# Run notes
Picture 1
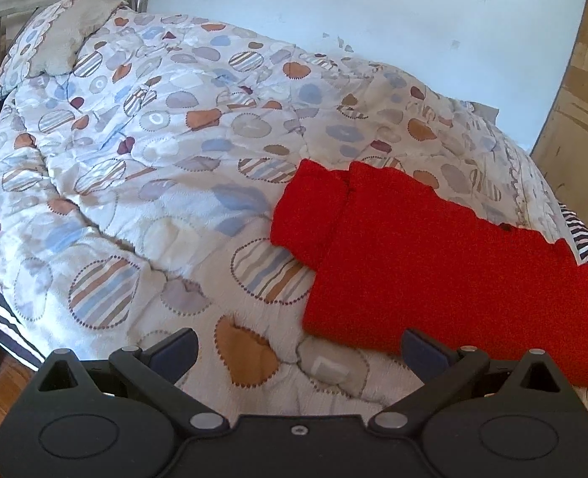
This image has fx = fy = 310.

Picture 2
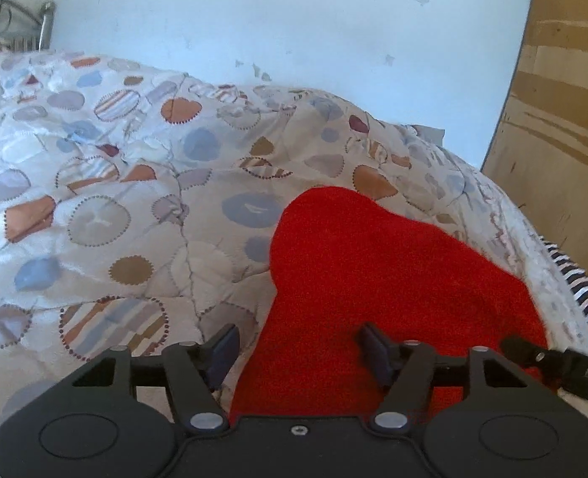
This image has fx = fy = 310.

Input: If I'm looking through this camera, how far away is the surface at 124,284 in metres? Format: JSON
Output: {"estimate_m": 0.220}
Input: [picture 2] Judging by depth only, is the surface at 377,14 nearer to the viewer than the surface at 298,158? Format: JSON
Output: {"estimate": false}
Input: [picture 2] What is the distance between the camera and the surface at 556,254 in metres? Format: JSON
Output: {"estimate_m": 0.567}
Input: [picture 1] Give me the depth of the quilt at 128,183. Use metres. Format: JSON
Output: {"estimate_m": 0.342}
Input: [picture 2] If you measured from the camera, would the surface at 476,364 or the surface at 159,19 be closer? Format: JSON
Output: {"estimate": "surface at 476,364"}
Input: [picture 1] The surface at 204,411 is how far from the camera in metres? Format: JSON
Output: {"estimate_m": 0.061}
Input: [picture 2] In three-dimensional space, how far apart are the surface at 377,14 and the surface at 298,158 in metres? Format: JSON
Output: {"estimate_m": 1.065}
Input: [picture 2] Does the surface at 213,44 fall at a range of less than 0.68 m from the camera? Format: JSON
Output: {"estimate": false}
